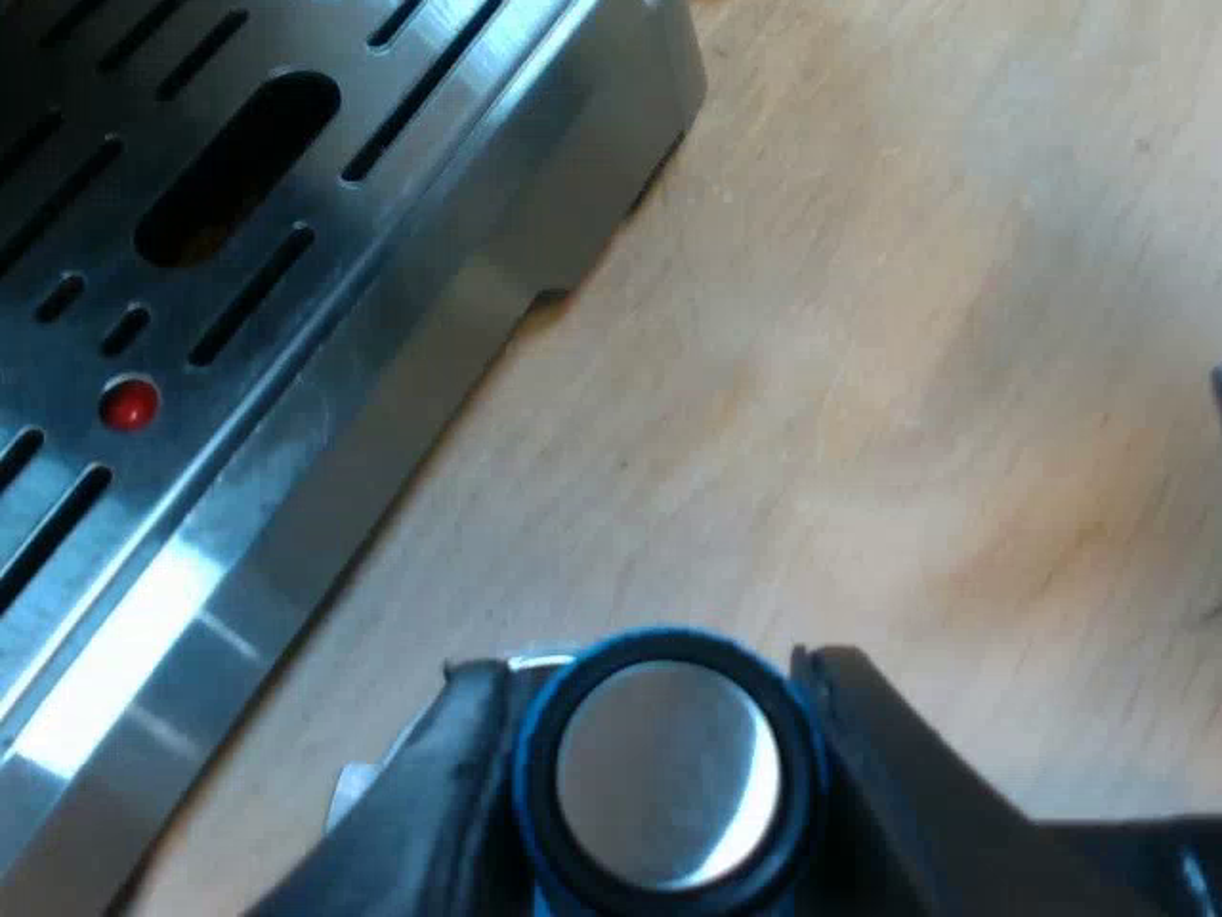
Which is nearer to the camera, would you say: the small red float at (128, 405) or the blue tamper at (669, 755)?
blue tamper
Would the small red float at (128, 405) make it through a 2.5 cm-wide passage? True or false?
true
